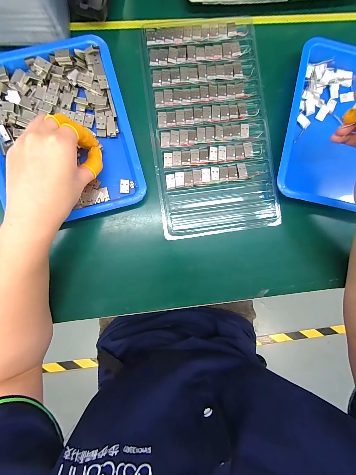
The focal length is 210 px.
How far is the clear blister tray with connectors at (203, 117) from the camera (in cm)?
28.4
